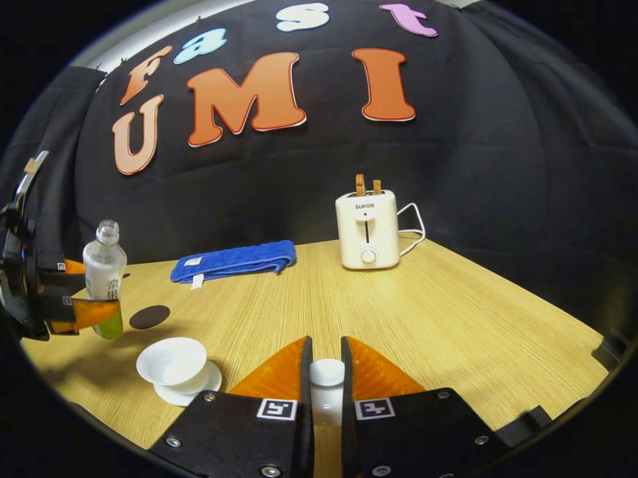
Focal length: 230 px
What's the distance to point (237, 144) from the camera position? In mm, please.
609 mm.

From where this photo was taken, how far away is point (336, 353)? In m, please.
0.227 m.

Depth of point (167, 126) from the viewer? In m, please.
0.570 m.

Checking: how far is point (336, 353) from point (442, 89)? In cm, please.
82.4 cm.

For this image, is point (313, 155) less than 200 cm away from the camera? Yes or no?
Yes.

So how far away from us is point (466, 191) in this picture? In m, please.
0.577 m.

